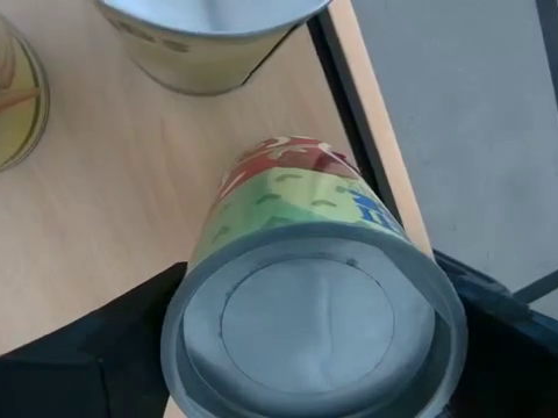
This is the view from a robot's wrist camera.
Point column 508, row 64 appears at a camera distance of 121.3cm.
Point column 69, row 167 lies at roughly 16.4cm from the camera.
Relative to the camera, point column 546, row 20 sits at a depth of 121.6cm.
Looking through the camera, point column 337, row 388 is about 8.7cm away.
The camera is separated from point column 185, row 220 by 18.0cm.
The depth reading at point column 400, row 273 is 8.0cm.
